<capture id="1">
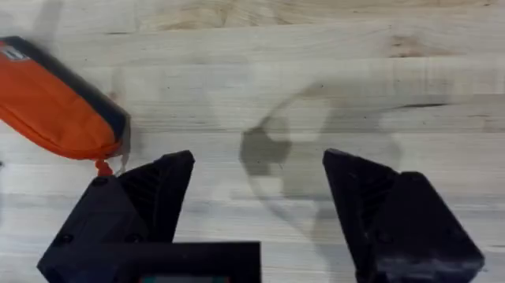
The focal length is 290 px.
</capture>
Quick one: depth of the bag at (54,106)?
13.2 inches
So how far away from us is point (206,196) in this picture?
15.4 inches
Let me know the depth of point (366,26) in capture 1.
13.7 inches
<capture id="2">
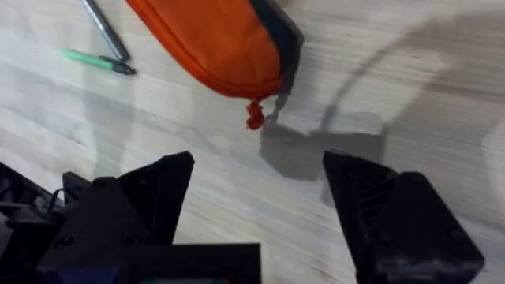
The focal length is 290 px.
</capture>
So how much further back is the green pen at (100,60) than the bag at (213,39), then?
6.7 inches
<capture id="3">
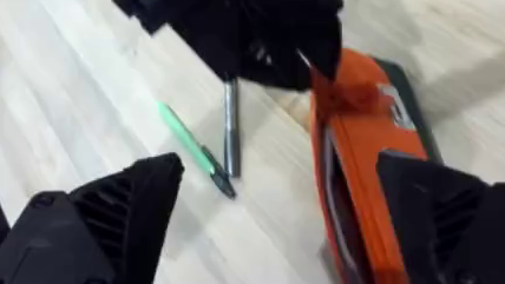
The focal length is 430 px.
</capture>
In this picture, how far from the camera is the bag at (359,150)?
10.1 inches
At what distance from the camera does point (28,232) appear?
5.3 inches
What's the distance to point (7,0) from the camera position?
27.8 inches
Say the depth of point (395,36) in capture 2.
8.5 inches
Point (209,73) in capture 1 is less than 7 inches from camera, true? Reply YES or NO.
NO
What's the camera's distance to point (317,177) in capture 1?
14.6 inches
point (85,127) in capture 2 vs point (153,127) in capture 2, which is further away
point (85,127) in capture 2
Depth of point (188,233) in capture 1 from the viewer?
15.7 inches
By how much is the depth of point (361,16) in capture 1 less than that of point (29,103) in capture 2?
6.1 inches
